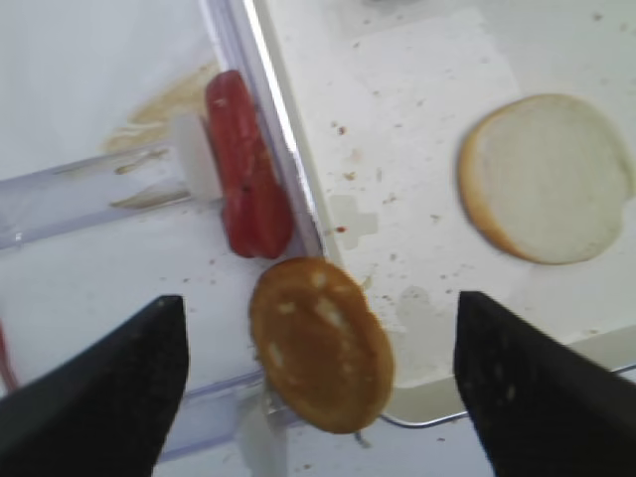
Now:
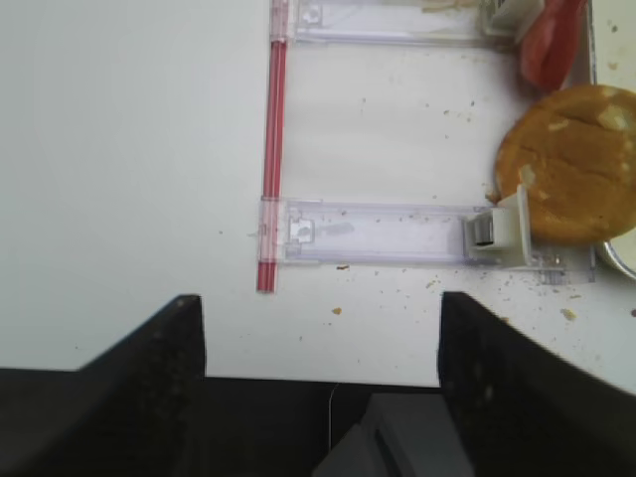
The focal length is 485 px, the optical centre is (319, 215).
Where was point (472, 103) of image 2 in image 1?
[211, 262]
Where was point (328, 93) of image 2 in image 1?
[45, 304]
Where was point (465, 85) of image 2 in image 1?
[197, 245]
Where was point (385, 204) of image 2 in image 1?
hidden
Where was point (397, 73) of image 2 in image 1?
[114, 255]
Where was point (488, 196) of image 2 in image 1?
[257, 358]
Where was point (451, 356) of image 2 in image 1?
on the gripper
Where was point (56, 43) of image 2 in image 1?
out of view
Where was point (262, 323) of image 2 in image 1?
out of view
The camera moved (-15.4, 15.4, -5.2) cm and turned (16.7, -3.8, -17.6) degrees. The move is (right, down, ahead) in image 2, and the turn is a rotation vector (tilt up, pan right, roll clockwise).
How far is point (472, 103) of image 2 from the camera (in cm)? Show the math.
Match in image 1: (211, 262)
Lens distortion: small
With the camera's turn undone = (211, 262) rotated by (-16.7, 3.8, 17.6) degrees = (206, 376)
Parallax in y = 376 - 103 = 273 px
Pixels from centre = 376 - 215 = 161 px
Depth = (focal length * move down - pixels from centre * move ahead) / parallax = (485 * 15.4 - 161 * (-5.2)) / 273 = (7469 - (-837.2)) / 273 = 8306.2 / 273 = 30.4 cm
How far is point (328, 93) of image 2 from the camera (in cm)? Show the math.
Match in image 1: (45, 304)
Lens distortion: small
With the camera's turn undone = (45, 304) rotated by (-16.7, 3.8, 17.6) degrees = (31, 364)
Parallax in x = 31 - 328 = -297 px
Pixels from centre = 31 - 319 = -288 px
Depth = (focal length * move right - pixels from centre * move ahead) / parallax = (485 * (-15.4) - (-288) * (-5.2)) / (-297) = (-7469 - 1497.6) / (-297) = -8966.6 / (-297) = 30.2 cm
